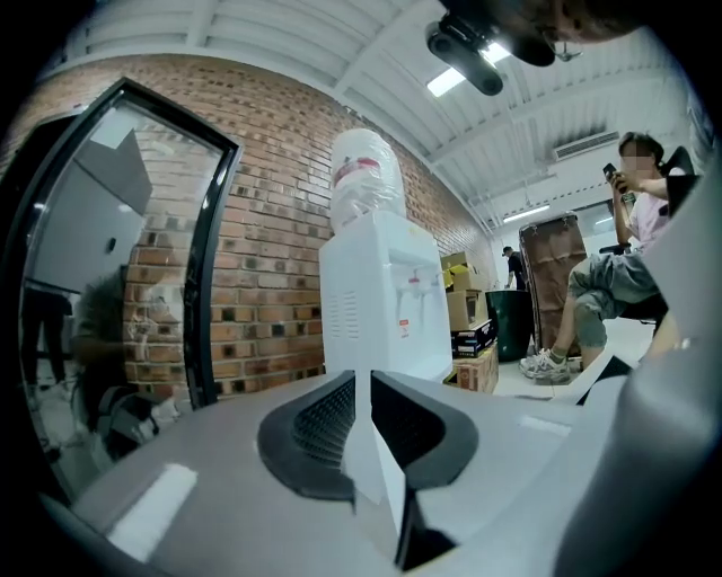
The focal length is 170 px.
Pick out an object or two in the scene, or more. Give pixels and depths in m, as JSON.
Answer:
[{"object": "dispenser", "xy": [384, 294], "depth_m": 0.327}]

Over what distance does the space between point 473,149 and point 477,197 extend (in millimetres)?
1151

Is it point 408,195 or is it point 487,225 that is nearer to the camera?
point 408,195

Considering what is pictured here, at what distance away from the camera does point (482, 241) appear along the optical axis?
10.871 feet

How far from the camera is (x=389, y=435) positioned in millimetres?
75

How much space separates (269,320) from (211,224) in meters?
0.382

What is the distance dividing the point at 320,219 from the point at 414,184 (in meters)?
1.297

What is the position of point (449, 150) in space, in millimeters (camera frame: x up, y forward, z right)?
(2040, 1946, 1314)

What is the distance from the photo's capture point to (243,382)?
45.4 cm

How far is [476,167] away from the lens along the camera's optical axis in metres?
2.330

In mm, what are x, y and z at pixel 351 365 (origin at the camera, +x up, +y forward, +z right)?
(-193, 399, -23)

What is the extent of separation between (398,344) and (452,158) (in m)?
3.221

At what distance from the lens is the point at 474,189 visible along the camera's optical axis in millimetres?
2853

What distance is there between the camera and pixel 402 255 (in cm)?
39.2

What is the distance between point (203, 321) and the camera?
0.226 metres

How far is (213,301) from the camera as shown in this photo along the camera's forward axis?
0.447m

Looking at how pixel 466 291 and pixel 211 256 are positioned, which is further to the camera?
pixel 466 291

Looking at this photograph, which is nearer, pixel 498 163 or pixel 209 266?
pixel 209 266
